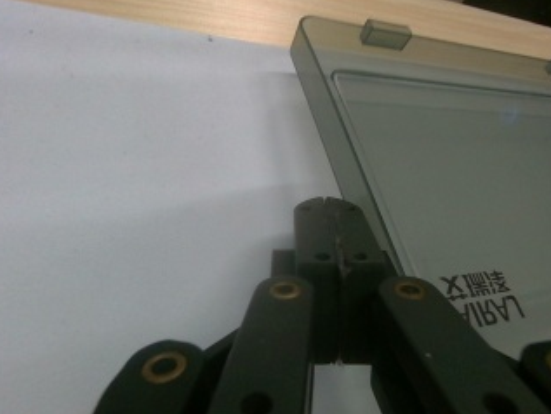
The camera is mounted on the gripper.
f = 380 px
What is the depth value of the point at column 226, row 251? The distance between the camera and the point at column 226, row 251 comes out to 10.8 cm.
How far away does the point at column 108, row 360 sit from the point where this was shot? The picture puts the point at column 108, row 360 at a depth of 8.7 cm.
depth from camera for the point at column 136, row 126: Measured from the camera, the point at column 136, row 126 is 11.5 cm away.
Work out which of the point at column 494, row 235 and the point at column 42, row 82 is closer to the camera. Between the point at column 42, row 82 and the point at column 494, row 235, the nearer to the camera turns out to be the point at column 42, row 82.
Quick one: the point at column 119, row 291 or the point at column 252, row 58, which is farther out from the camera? From the camera's viewpoint, the farther of the point at column 252, row 58 and the point at column 119, row 291 is the point at column 252, row 58.
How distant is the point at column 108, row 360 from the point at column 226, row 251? The real-world distance between the point at column 226, row 251 and the point at column 108, row 360 is approximately 3.9 cm.
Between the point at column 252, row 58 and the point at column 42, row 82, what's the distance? From the point at column 252, row 58 to the point at column 42, row 82 it is 7.1 cm.
